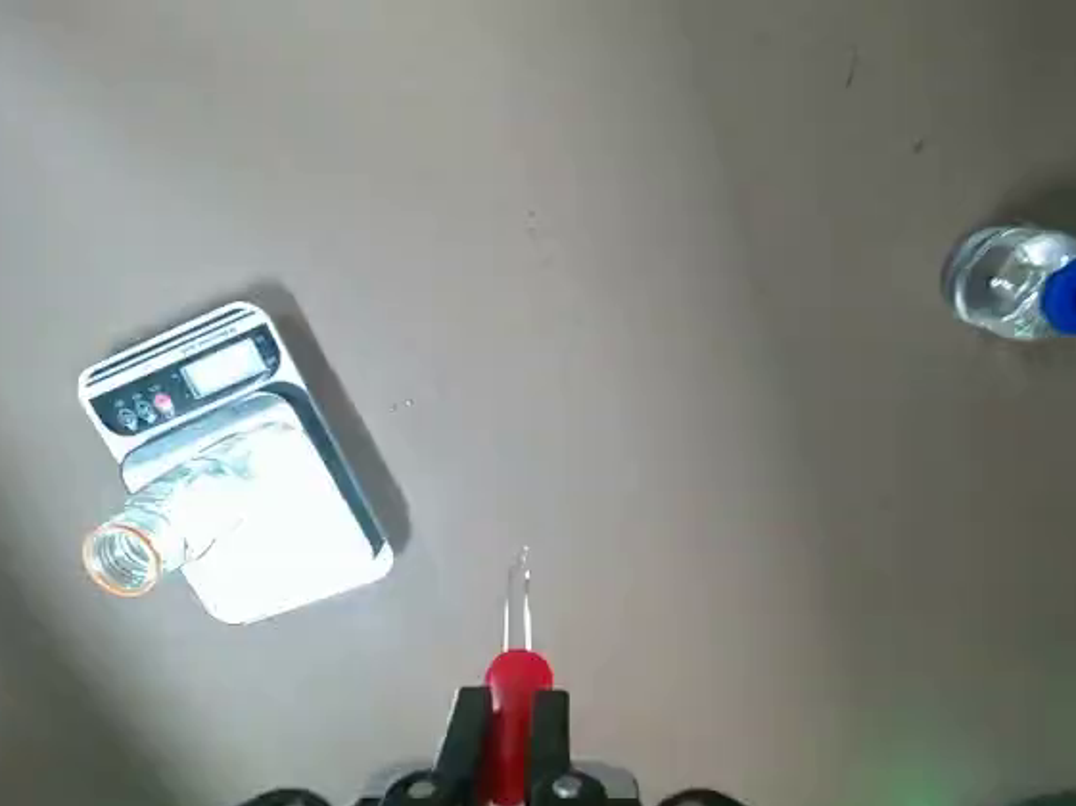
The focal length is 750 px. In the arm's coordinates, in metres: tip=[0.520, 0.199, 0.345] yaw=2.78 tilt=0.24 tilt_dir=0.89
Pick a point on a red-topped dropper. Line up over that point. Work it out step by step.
Red-topped dropper: pixel (514, 695)
Where the gripper would land: (584, 369)
Error right in the image ≈ 0.000 m
Error up in the image ≈ 0.005 m, after correcting for the viewing angle (in raw pixels, the point is below the landing spot)
Image right, in the arm's axes = (cos(yaw), sin(yaw)) = (cos(2.78), sin(2.78)) = (-0.935, 0.354)
Image up, in the arm's axes = (-sin(yaw), cos(yaw)) = (-0.354, -0.935)
Move = error right × image right + error up × image up = 0.000 × (-0.935, 0.354) + 0.005 × (-0.354, -0.935) = (-0.002, -0.005) m
Goal = tip + move = (0.520, 0.199) + (-0.002, -0.005) = (0.518, 0.194) m
Distance to move = √((-0.002)² + (-0.005)²) = 0.005 m
Lined up before moving (within 0.02 m)? 0.005 < 0.02, so yes
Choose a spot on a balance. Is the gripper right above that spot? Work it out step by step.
Balance: pixel (234, 463)
Where the gripper would land: (584, 369)
Error right in the image ≈ -0.222 m
Error up in the image ≈ -0.053 m
Image right, in the arm's axes = (cos(yaw), sin(yaw)) = (cos(2.78), sin(2.78)) = (-0.935, 0.354)
Image up, in the arm's axes = (-sin(yaw), cos(yaw)) = (-0.354, -0.935)
Move = error right × image right + error up × image up = -0.222 × (-0.935, 0.354) + (-0.053) × (-0.354, -0.935) = (0.226, -0.029) m
Goal = tip + move = (0.520, 0.199) + (0.226, -0.029) = (0.746, 0.170) m
Distance to move = √(0.226² + (-0.029)²) = 0.228 m
Lined up (within 0.02 m)? 0.228 ≥ 0.02, so no
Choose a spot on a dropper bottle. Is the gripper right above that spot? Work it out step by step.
Dropper bottle: pixel (1038, 290)
Where the gripper would land: (584, 369)
Error right in the image ≈ 0.222 m
Error up in the image ≈ 0.059 m
Image right, in the arm's axes = (cos(yaw), sin(yaw)) = (cos(2.78), sin(2.78)) = (-0.935, 0.354)
Image up, in the arm's axes = (-sin(yaw), cos(yaw)) = (-0.354, -0.935)
Move = error right × image right + error up × image up = 0.222 × (-0.935, 0.354) + 0.059 × (-0.354, -0.935) = (-0.228, 0.023) m
Goal = tip + move = (0.520, 0.199) + (-0.228, 0.023) = (0.292, 0.222) m
Distance to move = √((-0.228)² + 0.023²) = 0.229 m
Lined up (within 0.02 m)? 0.229 ≥ 0.02, so no
